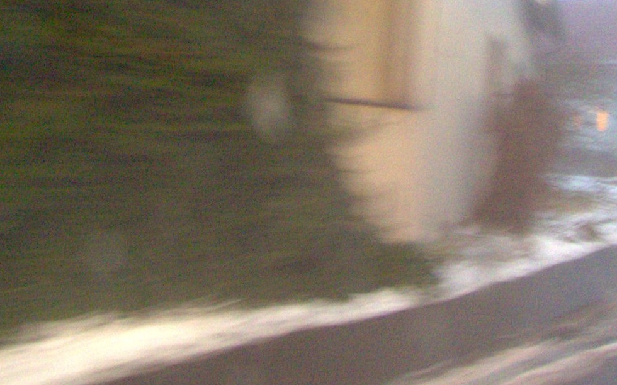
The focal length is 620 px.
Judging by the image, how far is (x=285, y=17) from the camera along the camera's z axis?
215 inches

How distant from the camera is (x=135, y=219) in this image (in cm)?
457

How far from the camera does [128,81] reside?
4372mm

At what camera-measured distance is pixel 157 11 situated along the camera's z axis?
4.49 metres

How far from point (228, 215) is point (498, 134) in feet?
16.7

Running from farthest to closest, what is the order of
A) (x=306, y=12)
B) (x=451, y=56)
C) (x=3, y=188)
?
(x=451, y=56) → (x=306, y=12) → (x=3, y=188)

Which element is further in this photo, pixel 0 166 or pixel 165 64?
pixel 165 64

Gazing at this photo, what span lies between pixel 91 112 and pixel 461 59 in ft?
15.1

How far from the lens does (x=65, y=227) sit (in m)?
4.22

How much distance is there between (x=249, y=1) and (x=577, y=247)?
5.71 m

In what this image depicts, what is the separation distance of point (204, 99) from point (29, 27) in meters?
1.31

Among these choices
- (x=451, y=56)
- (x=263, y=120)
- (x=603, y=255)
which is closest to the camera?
(x=263, y=120)

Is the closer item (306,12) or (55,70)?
(55,70)

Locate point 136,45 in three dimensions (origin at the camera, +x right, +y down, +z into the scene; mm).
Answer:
(-1199, -988, 4302)

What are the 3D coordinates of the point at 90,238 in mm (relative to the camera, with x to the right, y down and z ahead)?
(-1482, 294, 4281)

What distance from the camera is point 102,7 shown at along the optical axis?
13.7 ft

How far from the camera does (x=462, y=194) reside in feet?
26.3

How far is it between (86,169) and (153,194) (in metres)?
0.52

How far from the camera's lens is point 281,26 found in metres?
5.45

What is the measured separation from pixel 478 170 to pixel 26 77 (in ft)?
21.3

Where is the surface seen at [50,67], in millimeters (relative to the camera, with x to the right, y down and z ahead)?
(-1736, -811, 4167)

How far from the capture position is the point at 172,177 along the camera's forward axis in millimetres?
4668

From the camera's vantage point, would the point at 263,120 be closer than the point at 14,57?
No
